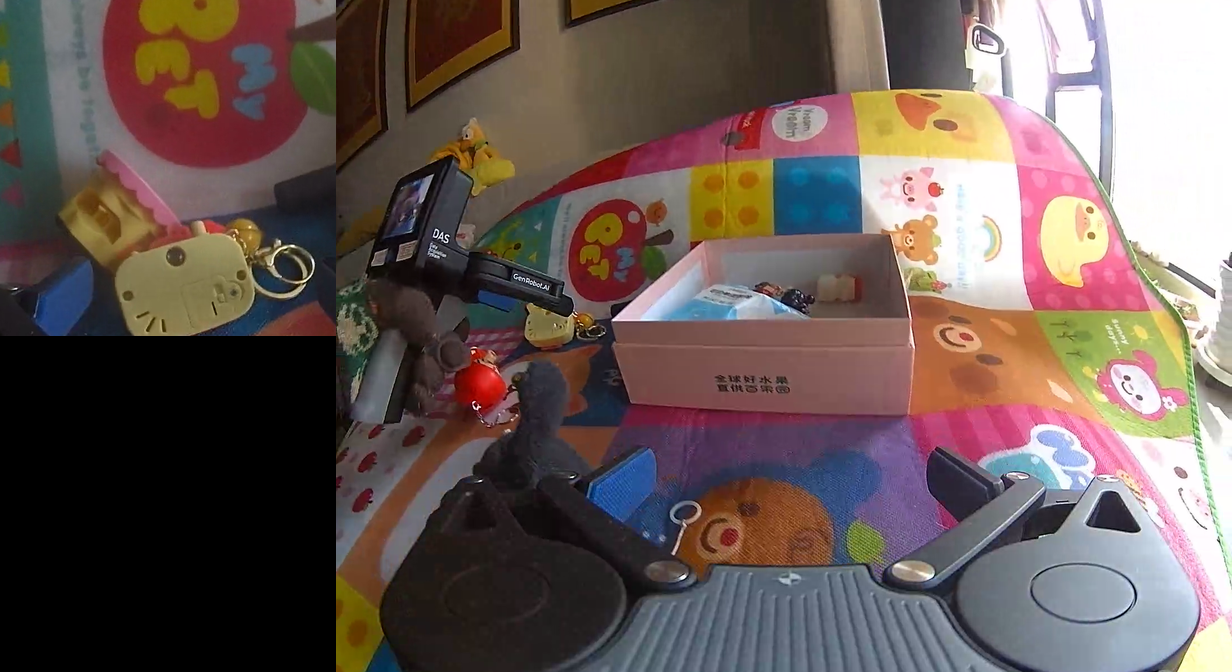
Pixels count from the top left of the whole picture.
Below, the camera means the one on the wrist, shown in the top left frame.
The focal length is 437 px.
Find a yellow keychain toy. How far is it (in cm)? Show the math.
Pixel: (183, 293)
Edge pixels: (193, 222), (230, 320)
Size in pixels = sqrt((230 - 193)**2 + (320 - 222)**2) = 105 px
Real size ~ 4.4 cm
Depth = focal length * real size / size in pixels = 437 * 4.4 / 105 = 18.3 cm
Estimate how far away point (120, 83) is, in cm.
23.2
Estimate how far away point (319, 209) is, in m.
0.226
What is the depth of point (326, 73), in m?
0.244
